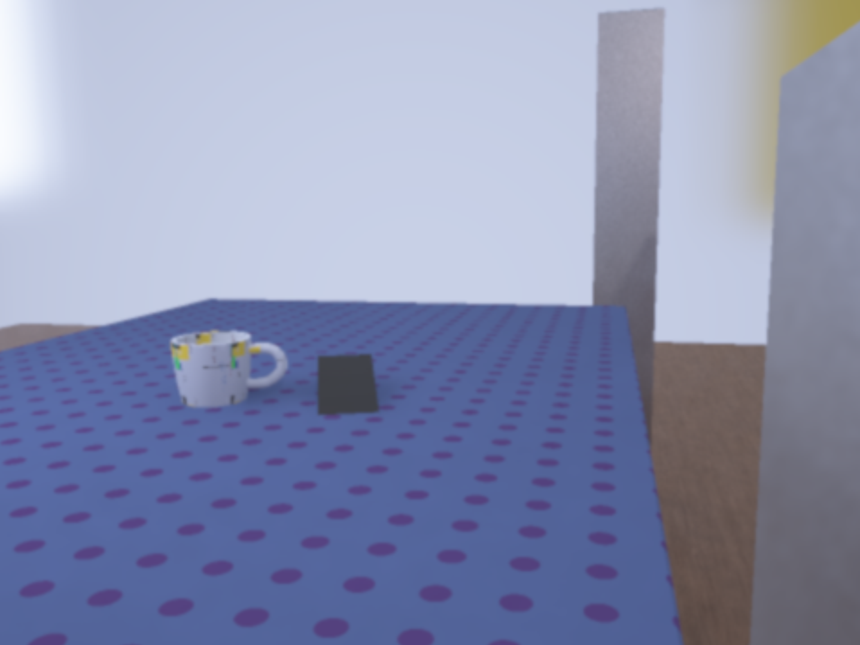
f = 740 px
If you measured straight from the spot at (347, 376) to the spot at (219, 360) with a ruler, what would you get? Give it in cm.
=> 12.3
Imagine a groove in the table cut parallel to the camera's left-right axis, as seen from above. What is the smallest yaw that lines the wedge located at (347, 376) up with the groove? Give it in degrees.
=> 82
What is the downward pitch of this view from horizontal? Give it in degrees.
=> 9
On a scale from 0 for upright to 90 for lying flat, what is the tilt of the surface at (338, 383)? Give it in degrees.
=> 74
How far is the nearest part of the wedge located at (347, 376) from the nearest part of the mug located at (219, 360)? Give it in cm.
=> 3.1
